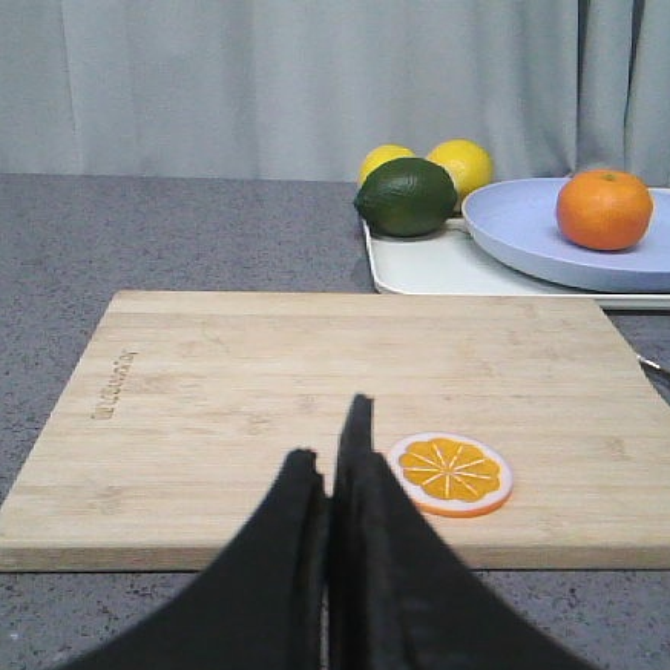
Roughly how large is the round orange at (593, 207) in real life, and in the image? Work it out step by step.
Real size: about 7.3 cm
Edges: (556, 203), (650, 215)
Apparent size = sqrt((650 - 556)^2 + (215 - 203)^2) = 95 px
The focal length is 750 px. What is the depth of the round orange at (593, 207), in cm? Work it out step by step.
Depth = focal length * real size / apparent size = 750 * 7.3 / 95 = 57.6 cm
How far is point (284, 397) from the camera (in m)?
0.40
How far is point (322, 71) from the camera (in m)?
0.77
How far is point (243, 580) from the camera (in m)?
0.08
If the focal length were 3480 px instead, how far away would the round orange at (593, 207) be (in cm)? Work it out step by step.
Depth = focal length * real size / apparent size = 3480 * 7.3 / 95 = 267.4 cm
